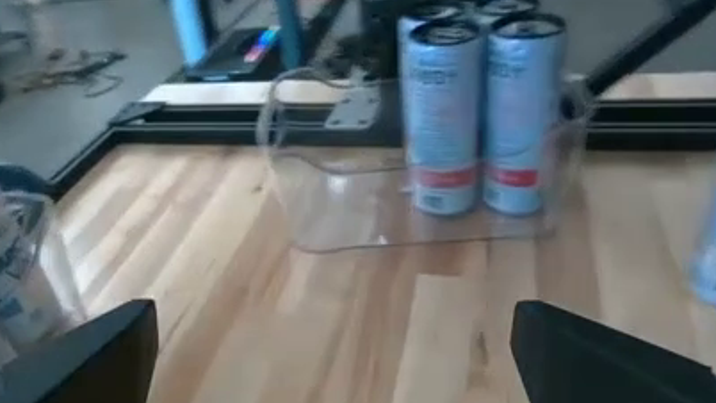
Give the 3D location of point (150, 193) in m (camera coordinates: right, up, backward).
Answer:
(-0.228, 0.009, -0.611)

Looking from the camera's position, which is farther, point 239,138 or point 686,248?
point 239,138

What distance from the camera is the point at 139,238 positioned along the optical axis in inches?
21.31

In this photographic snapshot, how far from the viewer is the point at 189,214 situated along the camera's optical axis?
57.0 centimetres

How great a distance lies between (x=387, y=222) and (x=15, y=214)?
1.014 feet

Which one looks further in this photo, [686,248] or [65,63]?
[65,63]

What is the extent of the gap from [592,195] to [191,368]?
14.72 inches

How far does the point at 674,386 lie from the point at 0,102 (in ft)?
13.158

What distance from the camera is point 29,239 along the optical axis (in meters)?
0.412

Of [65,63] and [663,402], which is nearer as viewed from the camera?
[663,402]

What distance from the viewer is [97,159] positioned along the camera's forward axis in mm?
683

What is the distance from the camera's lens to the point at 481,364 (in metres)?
0.389

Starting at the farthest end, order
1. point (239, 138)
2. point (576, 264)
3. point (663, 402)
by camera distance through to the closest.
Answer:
point (239, 138) → point (576, 264) → point (663, 402)

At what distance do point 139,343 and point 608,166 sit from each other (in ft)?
1.818

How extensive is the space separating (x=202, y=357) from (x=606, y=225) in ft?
1.124

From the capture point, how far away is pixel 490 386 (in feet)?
1.229

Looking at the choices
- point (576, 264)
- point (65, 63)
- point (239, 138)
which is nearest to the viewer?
point (576, 264)

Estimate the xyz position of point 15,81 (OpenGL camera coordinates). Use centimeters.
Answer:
(-224.1, 79.2, -355.8)

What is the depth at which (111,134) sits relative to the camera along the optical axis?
0.710 meters

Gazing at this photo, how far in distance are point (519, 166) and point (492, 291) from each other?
10.7cm

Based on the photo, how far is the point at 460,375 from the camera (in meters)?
0.383

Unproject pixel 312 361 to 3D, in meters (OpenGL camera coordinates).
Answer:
(-0.033, -0.112, -0.400)

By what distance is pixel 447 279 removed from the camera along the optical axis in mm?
462
